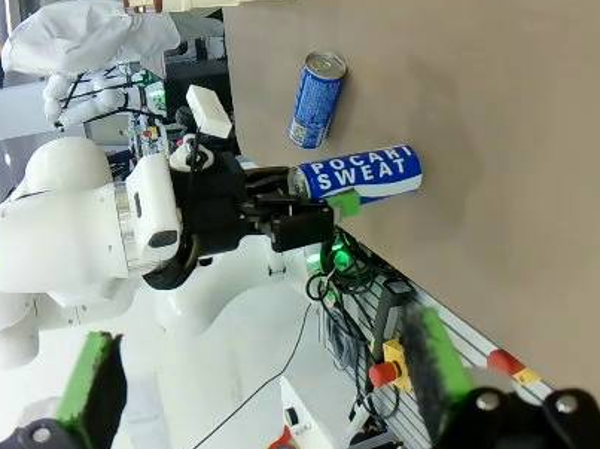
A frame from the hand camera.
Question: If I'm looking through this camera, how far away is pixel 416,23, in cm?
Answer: It's about 48.8 cm away.

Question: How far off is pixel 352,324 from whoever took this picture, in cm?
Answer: Roughly 106.7 cm from the viewpoint.

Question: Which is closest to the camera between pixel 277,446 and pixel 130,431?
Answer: It's pixel 277,446.

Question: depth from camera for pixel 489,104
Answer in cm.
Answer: Depth: 42.8 cm.

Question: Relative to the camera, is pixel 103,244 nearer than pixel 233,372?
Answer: yes

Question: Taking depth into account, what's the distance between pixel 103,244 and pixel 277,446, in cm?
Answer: Around 110.0 cm.

